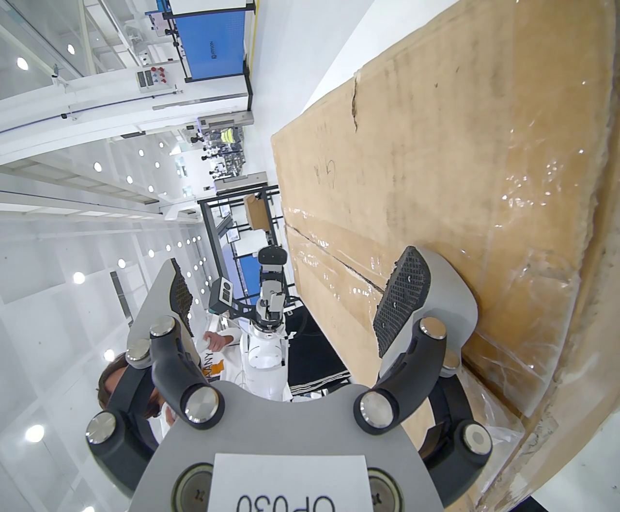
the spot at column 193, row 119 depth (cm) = 418
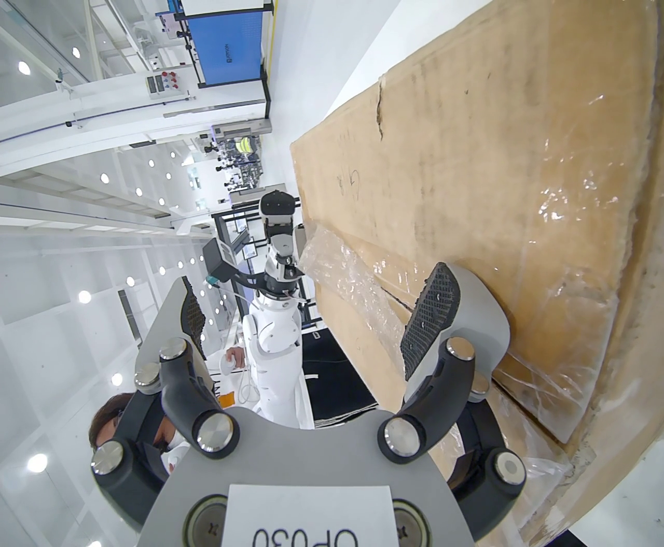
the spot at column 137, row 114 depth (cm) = 346
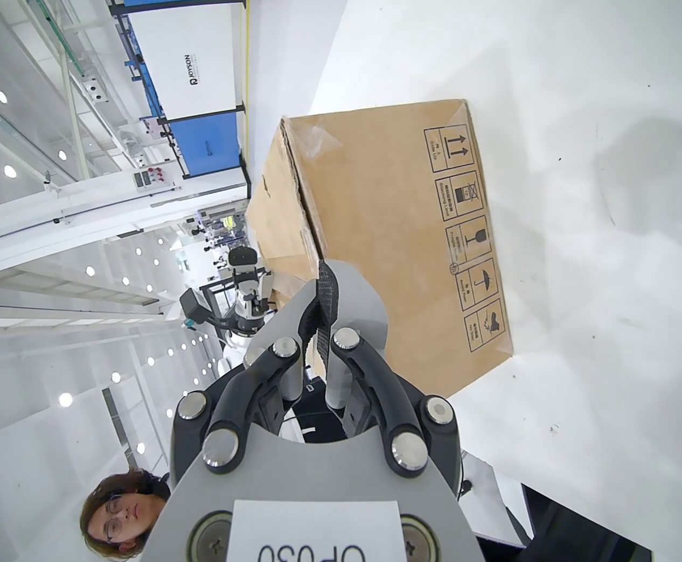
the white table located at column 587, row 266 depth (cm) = 17
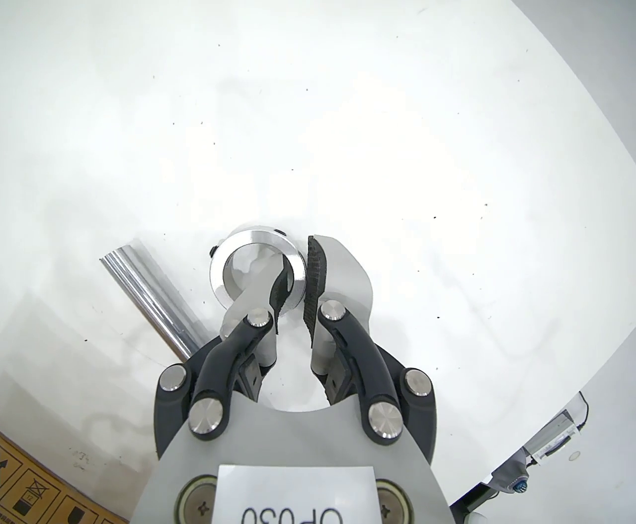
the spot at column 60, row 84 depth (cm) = 11
